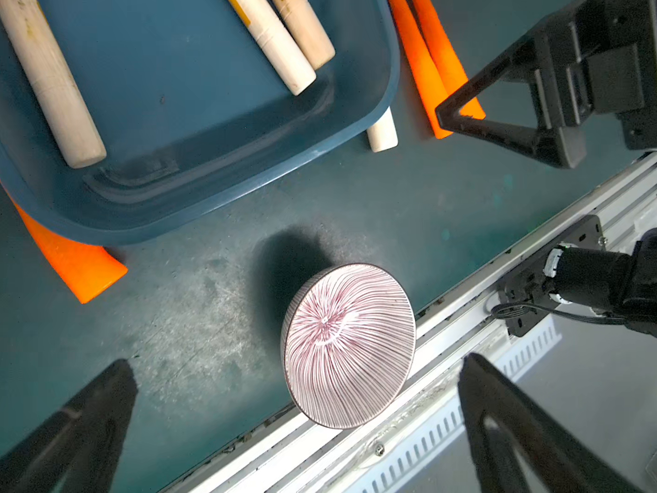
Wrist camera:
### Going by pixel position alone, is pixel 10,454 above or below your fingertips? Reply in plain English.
Pixel 10,454 appears below the fingertips in the image.

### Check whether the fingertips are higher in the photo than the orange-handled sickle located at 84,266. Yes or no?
No.

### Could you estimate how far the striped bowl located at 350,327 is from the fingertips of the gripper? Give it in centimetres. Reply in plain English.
19.5 centimeters, roughly.

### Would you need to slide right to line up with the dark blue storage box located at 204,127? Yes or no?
no

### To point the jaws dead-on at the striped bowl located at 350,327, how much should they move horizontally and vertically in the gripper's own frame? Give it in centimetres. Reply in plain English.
Shift 5.6 centimeters right and 12.4 centimeters down.

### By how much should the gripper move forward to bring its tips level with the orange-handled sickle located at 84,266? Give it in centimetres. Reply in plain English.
10.0 centimeters in the pointing direction.

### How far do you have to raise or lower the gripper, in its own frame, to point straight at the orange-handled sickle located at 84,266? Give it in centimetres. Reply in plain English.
You'd move 3.3 centimeters down.

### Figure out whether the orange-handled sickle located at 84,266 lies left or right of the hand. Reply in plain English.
Left, as far as I can tell.

